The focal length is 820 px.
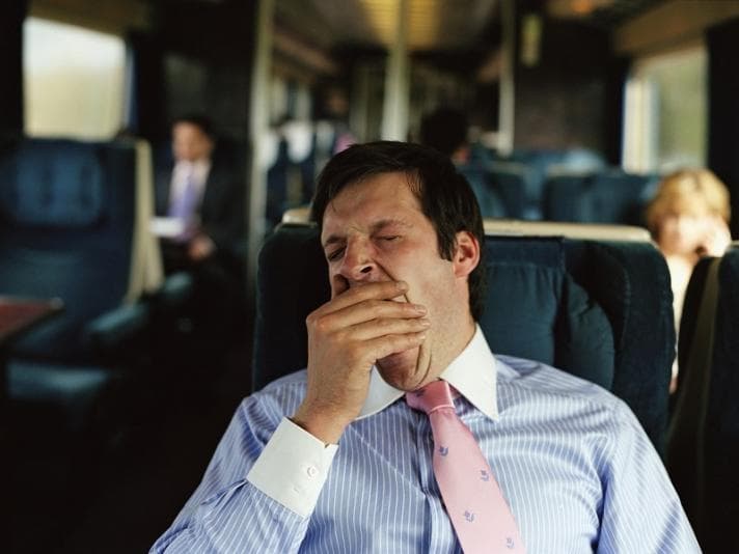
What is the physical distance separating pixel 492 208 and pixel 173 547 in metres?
2.04

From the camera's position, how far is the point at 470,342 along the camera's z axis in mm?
1287

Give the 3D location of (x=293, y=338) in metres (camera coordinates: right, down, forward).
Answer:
(-0.14, 0.11, 1.46)

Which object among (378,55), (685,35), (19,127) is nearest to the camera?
(19,127)

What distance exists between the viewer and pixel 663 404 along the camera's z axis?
1436 mm

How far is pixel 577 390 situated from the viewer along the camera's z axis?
1.31m

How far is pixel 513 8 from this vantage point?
311 inches

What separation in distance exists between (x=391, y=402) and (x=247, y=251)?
384cm

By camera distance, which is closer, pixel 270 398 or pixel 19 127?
pixel 270 398

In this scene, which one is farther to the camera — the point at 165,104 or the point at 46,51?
the point at 165,104

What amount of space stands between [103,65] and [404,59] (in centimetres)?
235

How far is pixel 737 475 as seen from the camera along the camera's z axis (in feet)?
4.77

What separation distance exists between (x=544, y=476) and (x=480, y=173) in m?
2.05

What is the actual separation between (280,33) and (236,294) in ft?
17.2

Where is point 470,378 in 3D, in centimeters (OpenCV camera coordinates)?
(15, 15, 124)

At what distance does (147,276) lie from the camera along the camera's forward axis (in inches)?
123

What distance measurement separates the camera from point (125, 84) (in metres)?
5.78

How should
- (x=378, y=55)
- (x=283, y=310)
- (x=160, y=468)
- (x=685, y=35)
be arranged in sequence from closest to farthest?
(x=283, y=310) → (x=160, y=468) → (x=685, y=35) → (x=378, y=55)

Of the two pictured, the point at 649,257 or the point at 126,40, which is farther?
the point at 126,40

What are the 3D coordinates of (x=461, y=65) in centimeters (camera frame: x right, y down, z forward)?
(173, -398, 1542)

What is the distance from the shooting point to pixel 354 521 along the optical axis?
1.14 metres

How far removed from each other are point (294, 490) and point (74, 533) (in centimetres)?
178

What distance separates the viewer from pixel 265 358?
4.84ft
